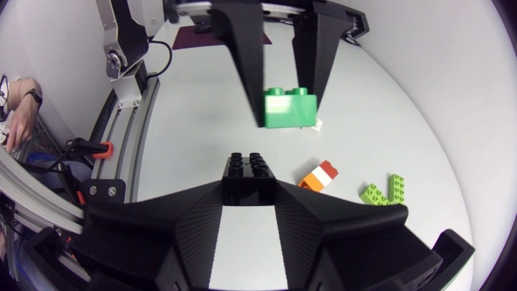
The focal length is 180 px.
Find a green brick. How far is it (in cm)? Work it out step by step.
Position in the image: (289, 106)
Endpoints: (290, 91), (291, 126)
Apparent size = √((291 - 290)² + (126 - 91)²) = 35 px
Physical size ≈ 2.1 cm
Depth = focal length · physical size / apparent size = 180 · 2.1 / 35 = 10.8 cm
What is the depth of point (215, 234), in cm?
8.2
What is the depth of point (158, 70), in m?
0.445
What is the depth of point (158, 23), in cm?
206.5
